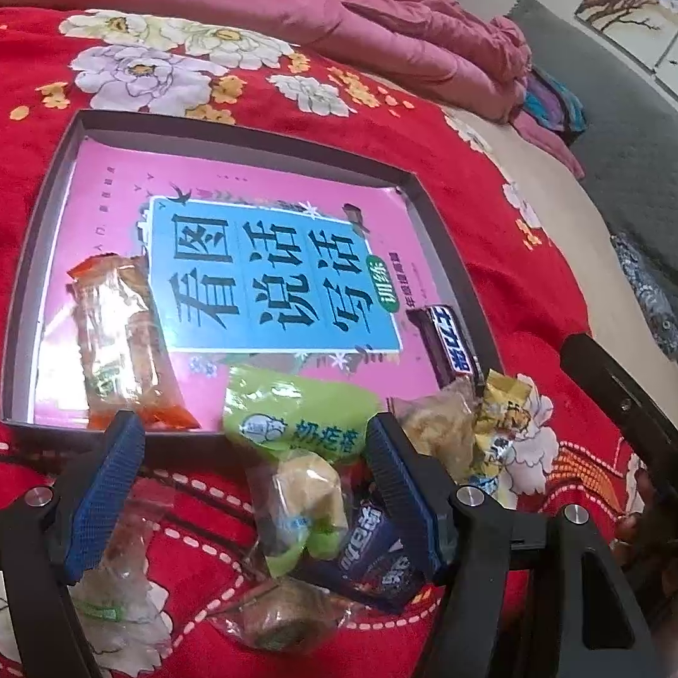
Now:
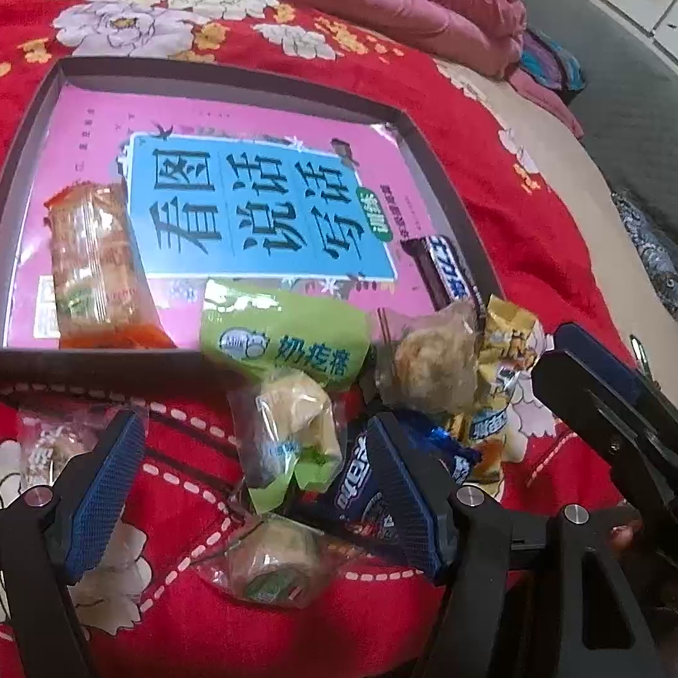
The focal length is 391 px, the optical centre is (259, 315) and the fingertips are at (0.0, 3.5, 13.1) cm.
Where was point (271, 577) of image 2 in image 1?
[282, 630]
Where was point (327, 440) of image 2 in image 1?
[336, 514]
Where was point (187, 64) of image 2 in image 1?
[205, 123]
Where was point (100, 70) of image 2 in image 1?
[119, 125]
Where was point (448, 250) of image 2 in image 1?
[451, 321]
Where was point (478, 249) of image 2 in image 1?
[479, 318]
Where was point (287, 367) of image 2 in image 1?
[301, 448]
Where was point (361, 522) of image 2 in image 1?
[362, 581]
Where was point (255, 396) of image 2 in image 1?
[272, 474]
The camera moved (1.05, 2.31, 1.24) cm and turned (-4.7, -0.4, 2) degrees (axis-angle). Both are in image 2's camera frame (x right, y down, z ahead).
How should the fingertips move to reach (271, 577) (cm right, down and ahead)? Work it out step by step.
In image 1: (282, 630)
Lens distortion: too large to triangulate
Depth by eye: about 12.1 cm
Right of the camera: about 0.5 cm
Down from the camera: about 9.7 cm
From the fingertips = (right, down, depth) - fingertips = (0.5, 9.7, 12.1) - (0.0, 3.5, 13.1) = (0.5, 6.2, -1.0) cm
Between the fingers? no
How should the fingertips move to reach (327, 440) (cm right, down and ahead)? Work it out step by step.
In image 1: (336, 514)
Lens distortion: too large to triangulate
Depth by eye: about 14.1 cm
Right of the camera: about 2.6 cm
Down from the camera: about 4.7 cm
From the fingertips = (right, down, depth) - fingertips = (2.6, 4.7, 14.1) - (0.0, 3.5, 13.1) = (2.6, 1.2, 1.0) cm
Between the fingers? maybe
